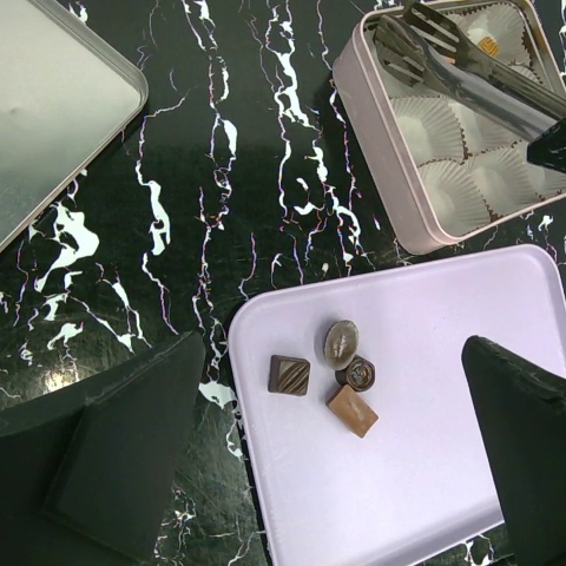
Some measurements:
Question: How far laterally do the gripper fingers have to travel to be aligned with the tray at (390, 498)? Give it in mm. No need to be exact. Reply in plain English.
Answer: Roughly 42 millimetres to the right for the tray at (390, 498).

Question: Along the approach direction, how far is the tray at (390, 498) past the fingertips? Give it in mm. No need to be exact. Reply in plain English.
Answer: The tray at (390, 498): 23 millimetres.

